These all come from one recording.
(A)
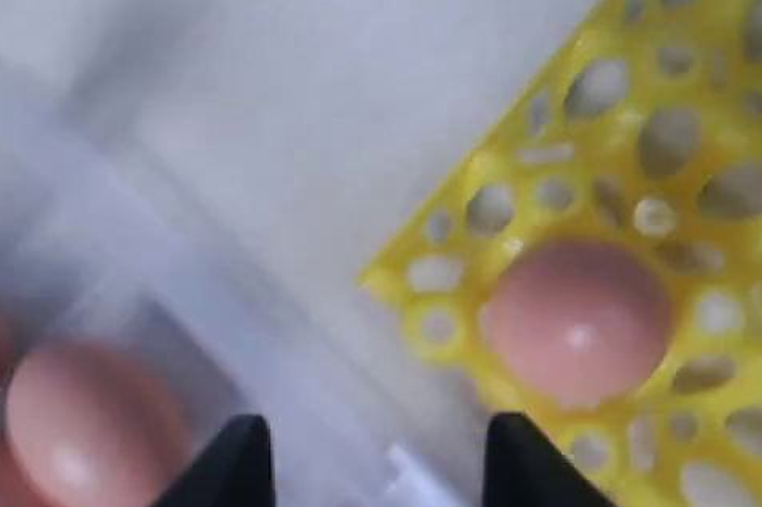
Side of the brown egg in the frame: left.
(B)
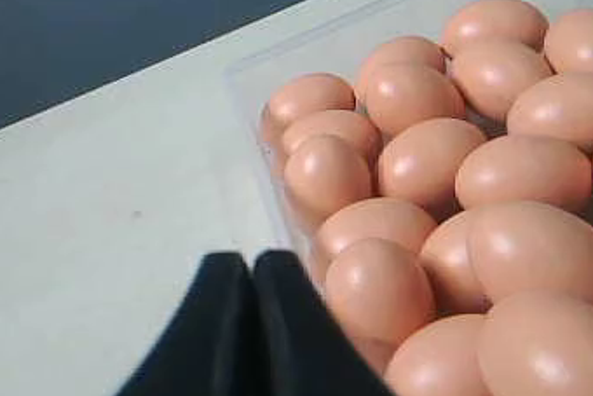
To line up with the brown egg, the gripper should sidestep right.
